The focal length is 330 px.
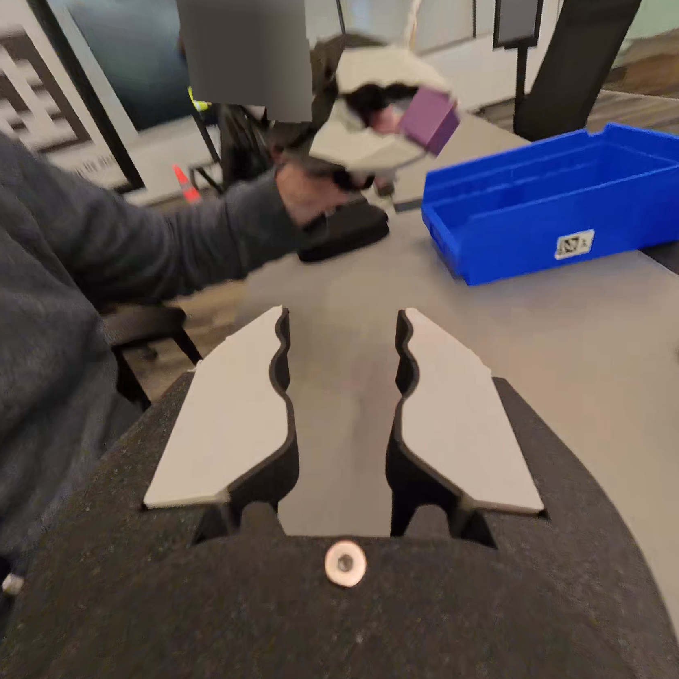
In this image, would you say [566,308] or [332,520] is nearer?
[332,520]

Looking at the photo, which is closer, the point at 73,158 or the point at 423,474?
the point at 423,474

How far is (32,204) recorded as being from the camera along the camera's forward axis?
30.6cm

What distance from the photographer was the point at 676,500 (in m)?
0.21

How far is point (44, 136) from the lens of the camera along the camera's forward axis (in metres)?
0.55

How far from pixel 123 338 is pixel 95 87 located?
15.642 feet

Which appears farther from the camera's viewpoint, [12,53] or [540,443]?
[12,53]

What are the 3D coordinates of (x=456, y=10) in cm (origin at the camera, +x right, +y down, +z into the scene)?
(138.8, -388.1, 383.5)

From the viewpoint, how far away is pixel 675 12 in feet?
11.23

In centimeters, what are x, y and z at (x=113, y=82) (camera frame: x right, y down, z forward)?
(-216.1, -246.6, 316.6)

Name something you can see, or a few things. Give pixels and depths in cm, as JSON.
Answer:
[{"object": "bin", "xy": [566, 206], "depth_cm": 36.5}]

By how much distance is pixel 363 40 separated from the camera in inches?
8.93

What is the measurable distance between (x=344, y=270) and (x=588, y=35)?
1169mm

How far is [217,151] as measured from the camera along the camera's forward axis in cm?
355.9

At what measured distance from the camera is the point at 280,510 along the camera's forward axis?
281mm

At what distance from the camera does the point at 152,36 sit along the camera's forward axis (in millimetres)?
2974

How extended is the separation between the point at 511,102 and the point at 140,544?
228.11 inches

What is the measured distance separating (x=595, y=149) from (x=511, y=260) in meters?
0.28
